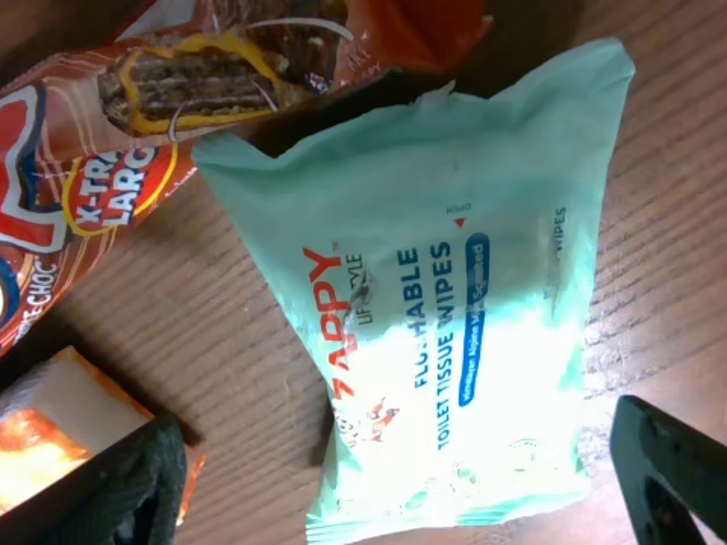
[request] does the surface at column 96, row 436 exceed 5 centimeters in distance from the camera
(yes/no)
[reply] yes
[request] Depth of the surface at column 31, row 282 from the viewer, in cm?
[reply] 10.9
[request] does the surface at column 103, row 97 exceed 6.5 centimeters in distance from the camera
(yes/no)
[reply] yes
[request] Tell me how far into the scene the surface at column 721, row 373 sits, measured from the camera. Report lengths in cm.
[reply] 14.1
